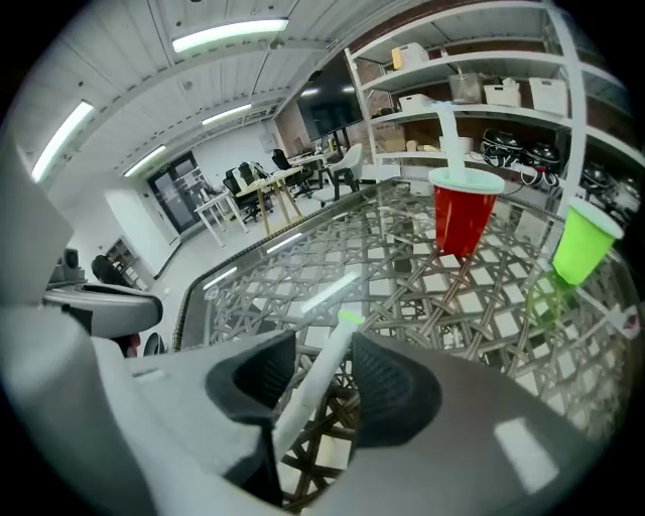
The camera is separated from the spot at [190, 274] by 2070 millimetres.
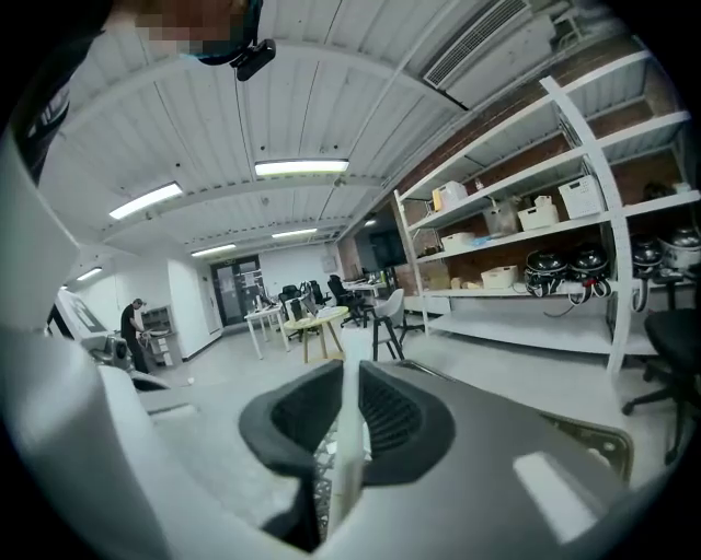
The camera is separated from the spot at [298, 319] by 1370 millimetres.
